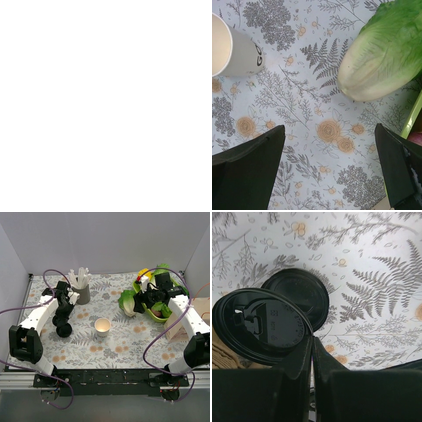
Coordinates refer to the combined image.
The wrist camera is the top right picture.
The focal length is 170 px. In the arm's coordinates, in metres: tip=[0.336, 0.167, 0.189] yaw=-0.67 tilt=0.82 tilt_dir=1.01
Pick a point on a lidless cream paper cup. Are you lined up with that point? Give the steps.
Lidless cream paper cup: at (217, 43)
Going straight down, the gripper lands at: (342, 112)
Offset right in the picture ~ -0.197 m
Offset up in the picture ~ 0.114 m
Picture right, in the arm's axes = (cos(yaw), sin(yaw)) = (cos(-0.67), sin(-0.67)) = (0.784, -0.621)
Picture up, in the arm's axes = (-sin(yaw), cos(yaw)) = (0.621, 0.784)
Move = offset right * picture right + offset up * picture up = -0.197 * (0.784, -0.621) + 0.114 * (0.621, 0.784) = (-0.084, 0.212) m
Goal = tip + move = (0.336, 0.167) + (-0.084, 0.212) = (0.252, 0.379) m
Distance to move = sqrt((-0.084)**2 + 0.212**2) = 0.228 m
Lined up (within 0.02 m)? 0.228 >= 0.02, so no
